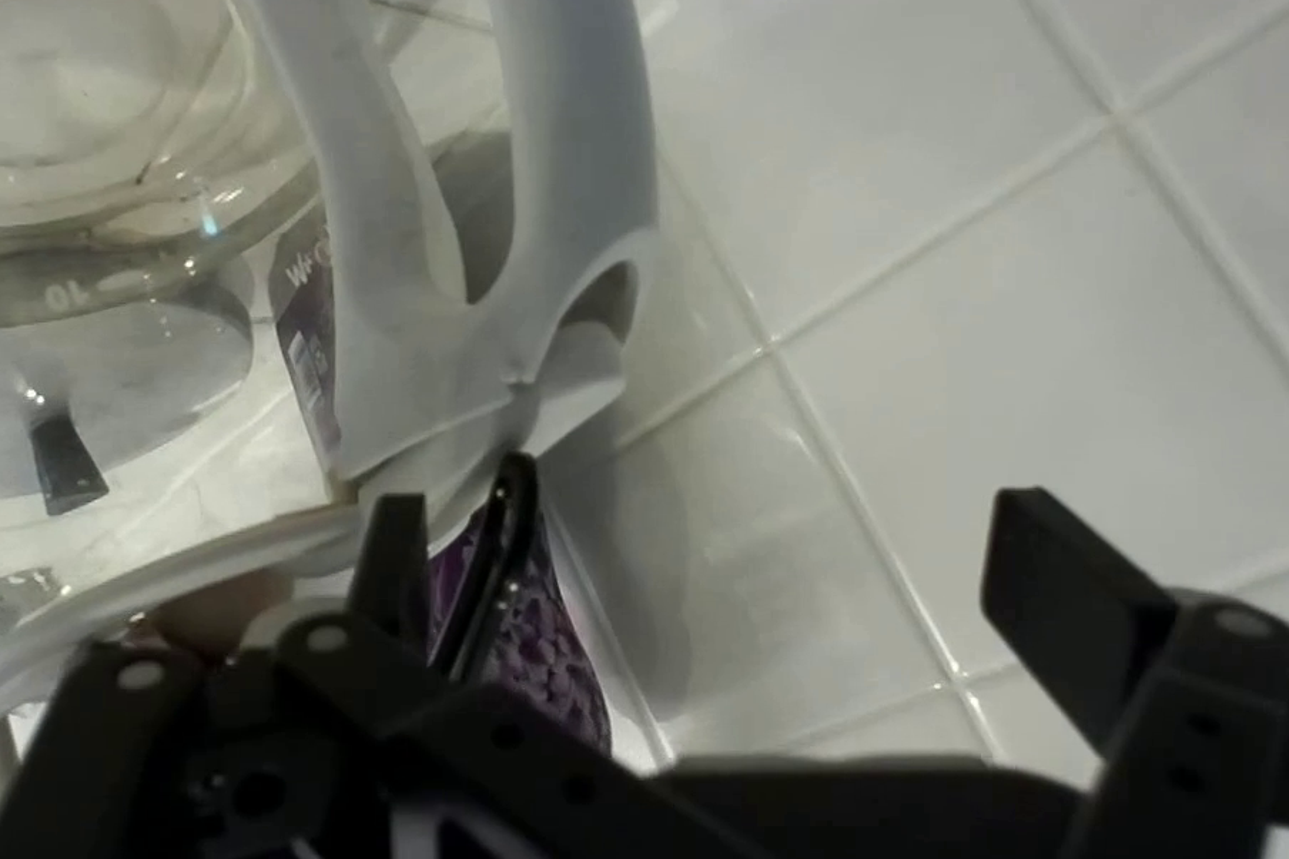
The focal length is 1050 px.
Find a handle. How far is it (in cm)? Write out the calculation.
Position in the image: (439, 357)
Edges: (318, 163), (647, 84)
Apparent span = sqrt((647 - 318)**2 + (163 - 84)**2) = 338 px
True span ~ 5.7 cm
Distance from the camera = focal length * true span / apparent span = 1050 * 5.7 / 338 = 17.7 cm
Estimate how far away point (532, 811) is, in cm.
8.1
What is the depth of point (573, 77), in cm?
15.8
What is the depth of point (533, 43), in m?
0.158
